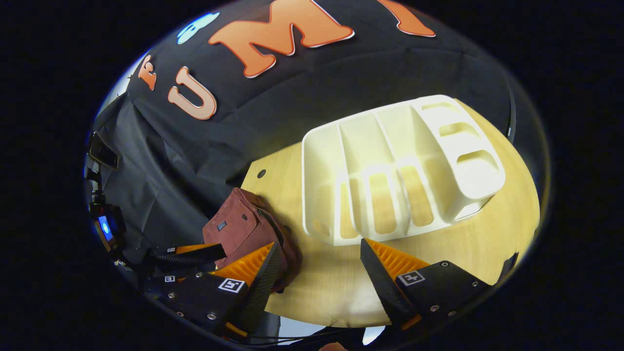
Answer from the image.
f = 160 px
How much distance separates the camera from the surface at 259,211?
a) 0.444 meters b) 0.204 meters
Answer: a) 0.444 meters
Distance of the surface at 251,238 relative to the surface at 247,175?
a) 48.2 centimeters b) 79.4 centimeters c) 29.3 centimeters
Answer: a) 48.2 centimeters
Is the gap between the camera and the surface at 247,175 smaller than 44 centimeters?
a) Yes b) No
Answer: b) No
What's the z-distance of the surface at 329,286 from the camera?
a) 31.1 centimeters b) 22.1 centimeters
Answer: a) 31.1 centimeters
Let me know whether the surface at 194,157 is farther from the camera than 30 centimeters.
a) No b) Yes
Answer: b) Yes
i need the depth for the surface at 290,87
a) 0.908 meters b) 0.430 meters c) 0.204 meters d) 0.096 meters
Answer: b) 0.430 meters
